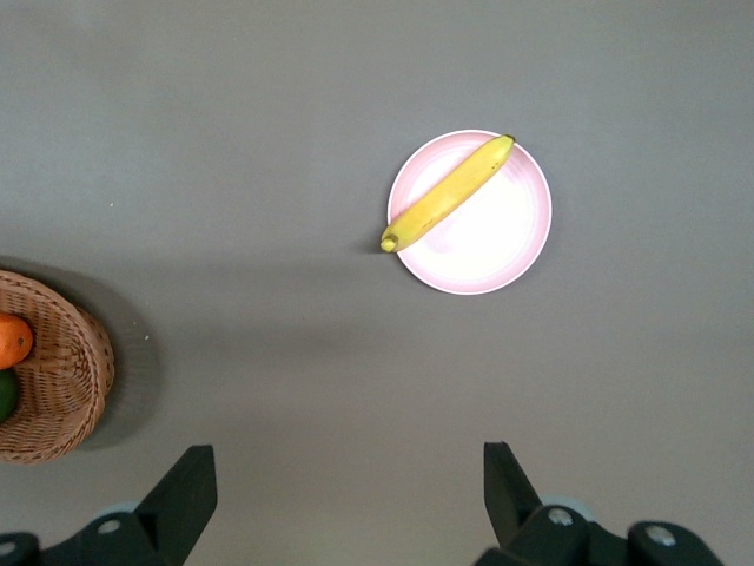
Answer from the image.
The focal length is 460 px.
| depth reading for the banana (centimeters) | 52.5 |
| the banana measured width (centimeters) | 3.7 |
| longest extent of the banana (centimeters) | 19.1 |
| 3D dist the pink plate at (x=495, y=254) to the banana at (x=447, y=195) (centimeters) | 10.5 |
